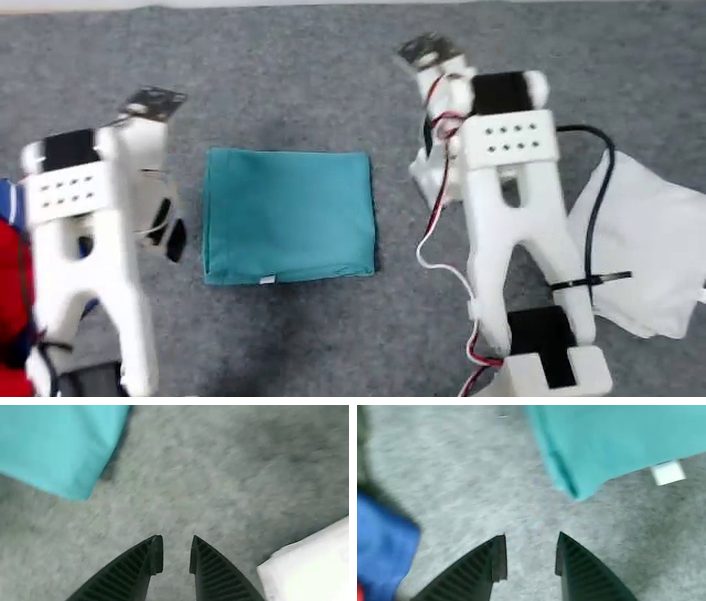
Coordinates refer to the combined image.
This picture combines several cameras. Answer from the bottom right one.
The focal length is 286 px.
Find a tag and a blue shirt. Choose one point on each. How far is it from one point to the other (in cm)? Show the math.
Tag: at (668, 472), depth ~ 19.8 cm
Blue shirt: at (365, 540), depth ~ 19.0 cm
Gap in the image plane ~ 20.8 cm
Depth gap = 19.8 - 19.0 = 0.8 cm
Total distance = sqrt(gap in the image plane**2 + depth gap**2) = sqrt(20.8**2 + 0.8**2) = 20.8 cm
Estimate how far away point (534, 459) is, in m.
0.195
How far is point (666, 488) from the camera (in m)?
0.205
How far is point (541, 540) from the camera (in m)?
0.220
